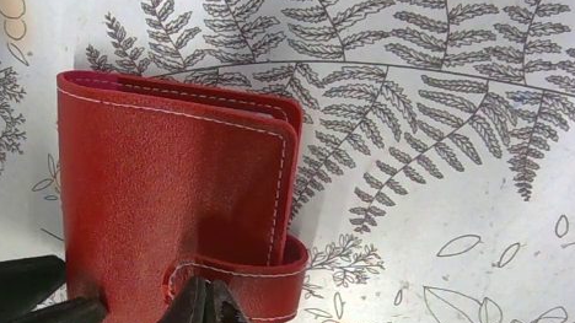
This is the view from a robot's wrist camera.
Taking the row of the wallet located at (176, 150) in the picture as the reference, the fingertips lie below it.
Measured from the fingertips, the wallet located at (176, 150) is 4.0 cm away.
